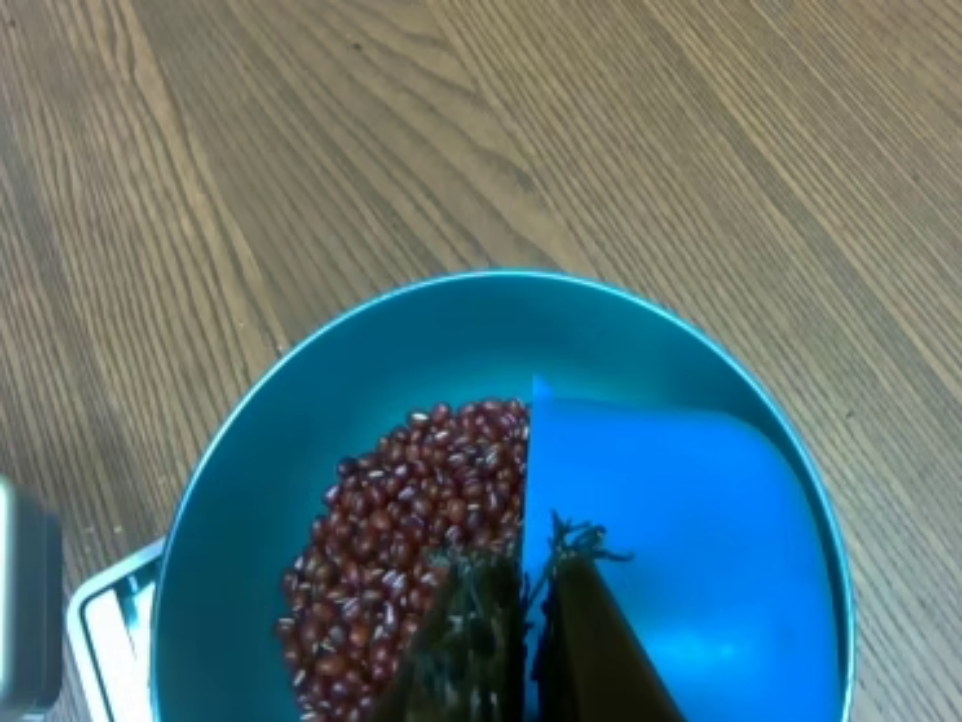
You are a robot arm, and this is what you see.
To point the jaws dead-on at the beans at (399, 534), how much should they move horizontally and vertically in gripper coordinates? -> It's 4 centimetres left and 10 centimetres down.
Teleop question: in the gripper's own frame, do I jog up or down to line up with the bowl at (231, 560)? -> Move the gripper down.
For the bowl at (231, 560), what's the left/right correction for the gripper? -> Roughly 9 centimetres left for the bowl at (231, 560).
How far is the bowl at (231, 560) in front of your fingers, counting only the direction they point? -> 10 centimetres more.
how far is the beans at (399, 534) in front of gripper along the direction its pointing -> 13 centimetres in the pointing direction.
